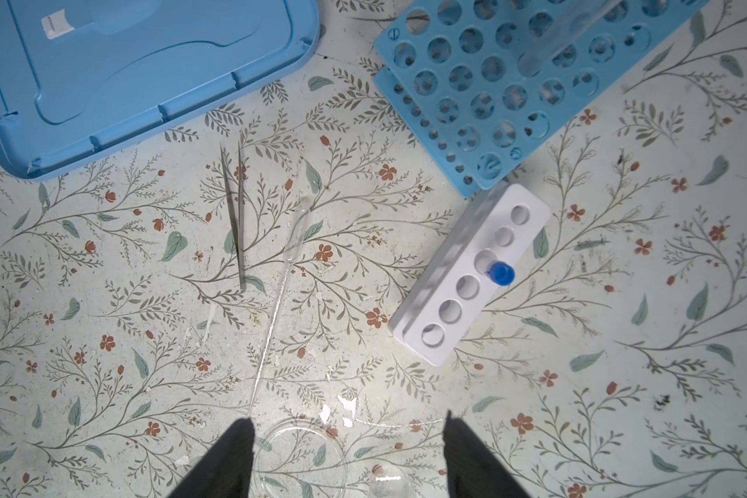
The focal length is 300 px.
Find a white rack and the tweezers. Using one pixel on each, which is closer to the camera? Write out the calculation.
White rack: at (469, 274), depth ~ 22.7 cm
Tweezers: at (234, 224), depth ~ 29.1 cm
Compare the depths: 22.7 < 29.1
Closer to the camera: white rack
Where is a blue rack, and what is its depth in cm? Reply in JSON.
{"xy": [515, 84], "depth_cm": 20.8}
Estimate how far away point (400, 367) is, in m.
0.287
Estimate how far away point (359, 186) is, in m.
0.278
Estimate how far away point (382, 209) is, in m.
0.278
